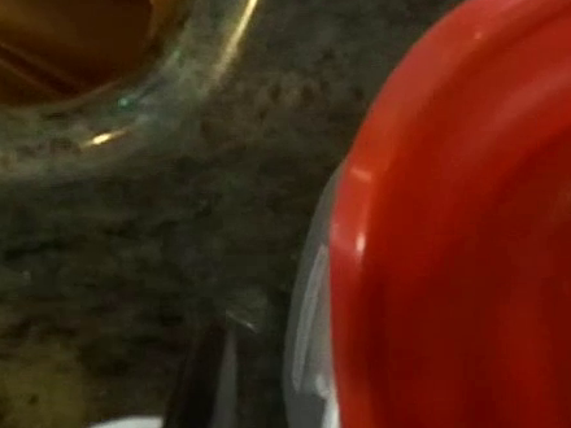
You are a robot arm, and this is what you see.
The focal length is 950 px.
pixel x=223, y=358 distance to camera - 144 mm
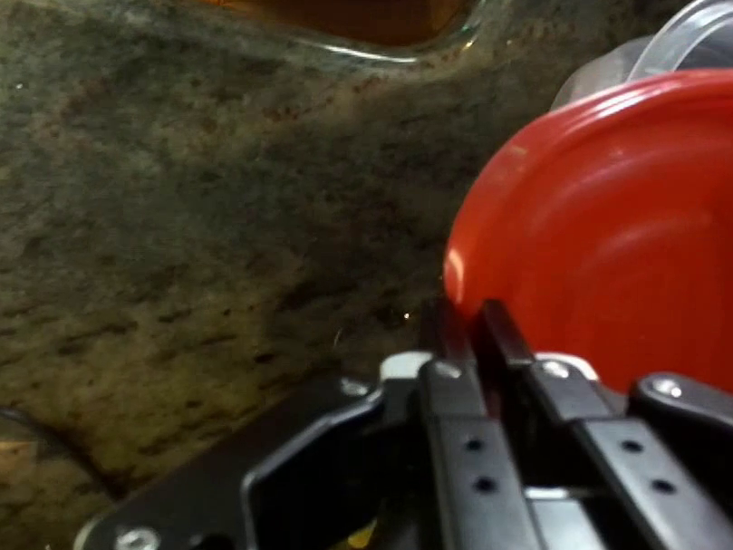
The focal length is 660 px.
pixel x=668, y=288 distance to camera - 212 mm
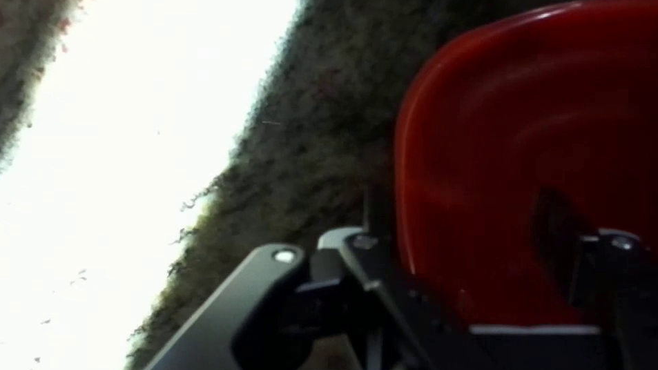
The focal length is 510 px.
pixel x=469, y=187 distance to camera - 201 mm
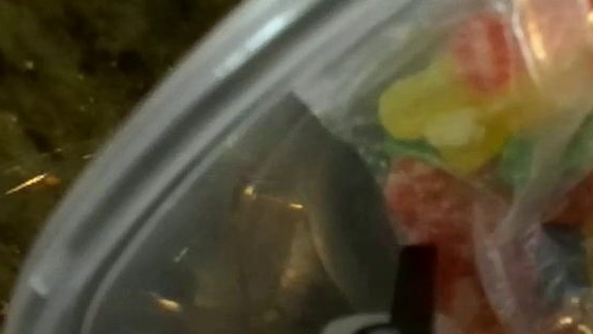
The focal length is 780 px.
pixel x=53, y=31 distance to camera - 181 mm
